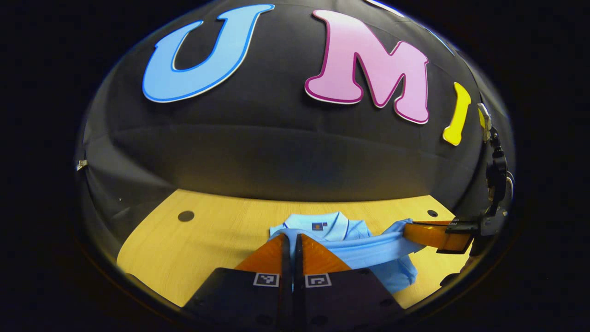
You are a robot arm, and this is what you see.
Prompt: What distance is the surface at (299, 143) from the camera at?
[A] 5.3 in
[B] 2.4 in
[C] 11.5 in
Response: [C]

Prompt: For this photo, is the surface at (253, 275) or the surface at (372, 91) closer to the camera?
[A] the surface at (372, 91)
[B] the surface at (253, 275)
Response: [B]

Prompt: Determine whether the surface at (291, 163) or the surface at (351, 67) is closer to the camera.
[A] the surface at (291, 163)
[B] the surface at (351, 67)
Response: [B]

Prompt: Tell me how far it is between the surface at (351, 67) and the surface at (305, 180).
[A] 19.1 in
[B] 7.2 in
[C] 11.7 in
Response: [C]

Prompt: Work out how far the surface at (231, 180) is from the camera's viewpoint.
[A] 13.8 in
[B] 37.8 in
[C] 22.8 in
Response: [A]

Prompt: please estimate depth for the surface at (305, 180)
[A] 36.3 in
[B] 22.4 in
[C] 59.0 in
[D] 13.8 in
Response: [D]

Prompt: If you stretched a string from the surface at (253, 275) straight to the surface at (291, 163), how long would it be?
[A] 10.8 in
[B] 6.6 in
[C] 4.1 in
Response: [A]

